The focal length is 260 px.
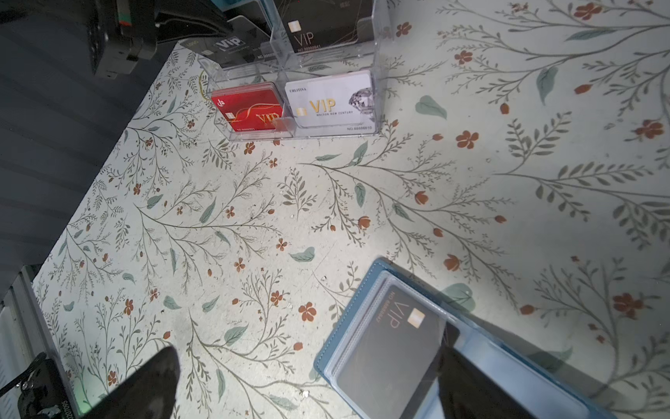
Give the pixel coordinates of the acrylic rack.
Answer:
[379, 45]

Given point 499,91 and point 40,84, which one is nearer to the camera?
point 499,91

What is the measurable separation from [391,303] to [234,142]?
263 mm

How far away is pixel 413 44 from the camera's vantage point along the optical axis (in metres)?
0.285

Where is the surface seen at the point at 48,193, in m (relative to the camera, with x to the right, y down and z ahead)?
(-0.518, -0.027, 0.424)

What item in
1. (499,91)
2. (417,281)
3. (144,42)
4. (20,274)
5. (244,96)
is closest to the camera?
(144,42)

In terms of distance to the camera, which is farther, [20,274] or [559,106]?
[20,274]

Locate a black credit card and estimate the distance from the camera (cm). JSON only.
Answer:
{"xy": [390, 361], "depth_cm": 20.0}

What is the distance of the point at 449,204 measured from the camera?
230 millimetres

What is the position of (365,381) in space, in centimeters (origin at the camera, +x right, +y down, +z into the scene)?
(2.2, 12.3, 20.2)

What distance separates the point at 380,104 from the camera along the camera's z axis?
0.268 m

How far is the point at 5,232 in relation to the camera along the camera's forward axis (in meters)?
0.397

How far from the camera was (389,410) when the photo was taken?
19.2 cm

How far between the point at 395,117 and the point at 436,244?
12.3 cm

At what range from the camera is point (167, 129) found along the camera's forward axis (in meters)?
0.390

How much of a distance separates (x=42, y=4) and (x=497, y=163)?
0.326m

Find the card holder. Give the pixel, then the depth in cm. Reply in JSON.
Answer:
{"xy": [355, 308], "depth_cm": 22.3}

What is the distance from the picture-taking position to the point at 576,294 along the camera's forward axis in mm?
190

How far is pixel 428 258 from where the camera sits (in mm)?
224

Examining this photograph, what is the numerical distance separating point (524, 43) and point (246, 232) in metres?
0.313
